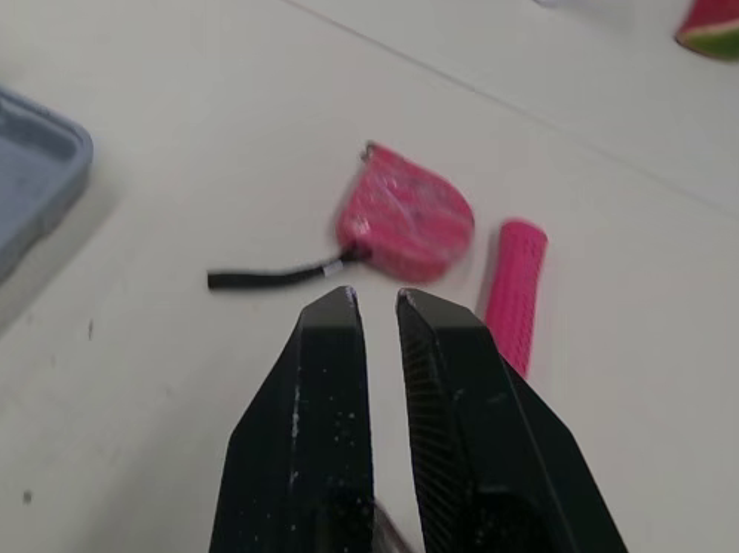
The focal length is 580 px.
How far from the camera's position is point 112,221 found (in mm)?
217

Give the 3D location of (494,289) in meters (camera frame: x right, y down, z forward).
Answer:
(0.052, 0.006, 0.247)

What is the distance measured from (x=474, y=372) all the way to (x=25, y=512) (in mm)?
149

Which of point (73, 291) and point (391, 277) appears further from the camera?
point (391, 277)

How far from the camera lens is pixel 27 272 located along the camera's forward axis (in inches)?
7.67

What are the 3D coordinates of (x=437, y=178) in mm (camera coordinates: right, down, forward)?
(30, -44, 263)

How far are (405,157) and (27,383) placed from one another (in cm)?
17.7

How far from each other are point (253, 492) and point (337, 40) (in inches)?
12.58

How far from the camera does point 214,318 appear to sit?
0.210 meters

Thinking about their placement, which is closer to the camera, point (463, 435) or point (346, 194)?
point (463, 435)

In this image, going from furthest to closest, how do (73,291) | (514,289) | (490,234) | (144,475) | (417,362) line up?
(490,234)
(514,289)
(73,291)
(144,475)
(417,362)

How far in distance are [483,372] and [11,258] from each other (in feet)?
0.586

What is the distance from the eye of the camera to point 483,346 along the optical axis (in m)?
0.077

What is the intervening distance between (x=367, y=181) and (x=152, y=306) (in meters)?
0.104

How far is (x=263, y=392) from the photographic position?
7.2 centimetres

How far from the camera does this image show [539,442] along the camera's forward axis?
6.6 centimetres

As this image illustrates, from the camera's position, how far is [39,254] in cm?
20.0

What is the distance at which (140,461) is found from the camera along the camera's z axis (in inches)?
6.90

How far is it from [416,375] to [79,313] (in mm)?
151

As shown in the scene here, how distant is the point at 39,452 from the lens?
16.7 cm

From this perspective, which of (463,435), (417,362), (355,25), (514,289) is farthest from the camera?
(355,25)

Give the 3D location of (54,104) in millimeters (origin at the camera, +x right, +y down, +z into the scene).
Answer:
(-135, -74, 238)

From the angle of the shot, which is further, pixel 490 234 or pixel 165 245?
pixel 490 234
